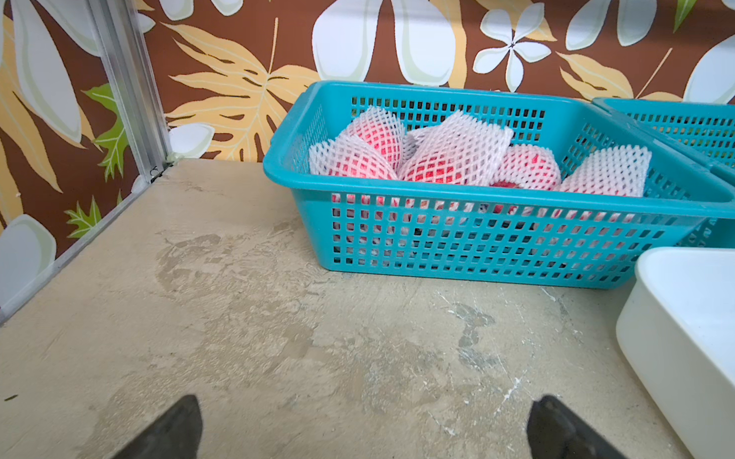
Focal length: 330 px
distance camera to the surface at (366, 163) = 11.7 in
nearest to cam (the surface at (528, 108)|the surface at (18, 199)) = the surface at (18, 199)
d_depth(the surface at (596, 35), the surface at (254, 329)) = 6.5 in
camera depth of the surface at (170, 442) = 3.2 in
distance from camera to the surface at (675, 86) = 17.7 in
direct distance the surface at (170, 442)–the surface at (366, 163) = 9.6 in
